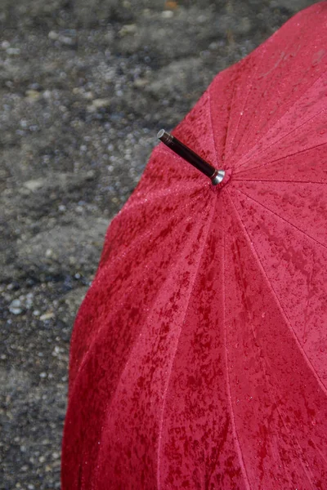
Q: Give me the width of the dark umbrella shaft, please. Use centimeters.
A: 1.1
Q: How far does the dark umbrella shaft lie from the point of view of this shot (centimeters)?
A: 99.8
